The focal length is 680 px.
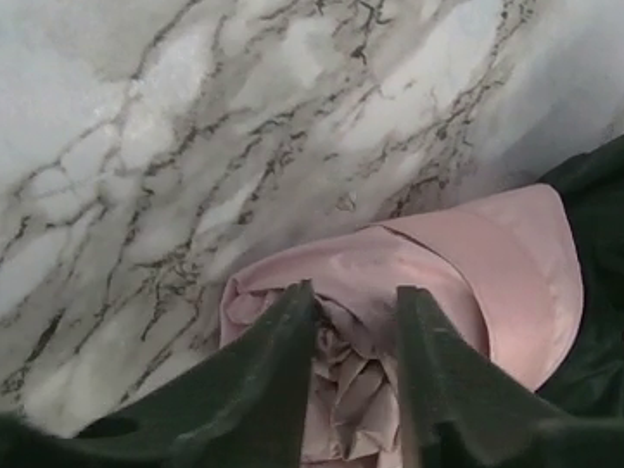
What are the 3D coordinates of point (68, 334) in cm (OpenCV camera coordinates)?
(-5.5, 2.3, 16.1)

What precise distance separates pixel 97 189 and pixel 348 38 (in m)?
0.076

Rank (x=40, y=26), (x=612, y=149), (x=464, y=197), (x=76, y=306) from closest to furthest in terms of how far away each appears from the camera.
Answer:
(x=40, y=26), (x=76, y=306), (x=612, y=149), (x=464, y=197)

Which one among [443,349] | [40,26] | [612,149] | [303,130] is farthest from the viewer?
[612,149]

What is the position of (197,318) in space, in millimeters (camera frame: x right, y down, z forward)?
(-29, 22, 180)

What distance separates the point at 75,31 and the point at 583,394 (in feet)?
0.533

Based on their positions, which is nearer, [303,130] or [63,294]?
[63,294]

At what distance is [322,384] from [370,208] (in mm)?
68

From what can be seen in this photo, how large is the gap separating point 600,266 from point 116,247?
136 mm

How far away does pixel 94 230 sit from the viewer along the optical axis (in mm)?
157

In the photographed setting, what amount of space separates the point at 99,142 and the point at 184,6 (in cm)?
3.5

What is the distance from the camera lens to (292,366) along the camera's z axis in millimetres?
119

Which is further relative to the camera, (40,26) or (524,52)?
(524,52)

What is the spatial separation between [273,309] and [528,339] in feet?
0.254

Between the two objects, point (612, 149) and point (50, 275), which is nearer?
point (50, 275)

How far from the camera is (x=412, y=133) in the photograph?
204 mm

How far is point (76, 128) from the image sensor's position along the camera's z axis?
0.148 m

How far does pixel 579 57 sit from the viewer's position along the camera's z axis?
24.4 cm

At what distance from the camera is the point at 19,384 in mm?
158

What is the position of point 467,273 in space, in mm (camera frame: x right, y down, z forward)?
(38, 10, 162)

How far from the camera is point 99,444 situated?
0.069m

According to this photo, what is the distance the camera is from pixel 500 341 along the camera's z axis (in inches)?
6.37

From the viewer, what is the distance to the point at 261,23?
165 millimetres
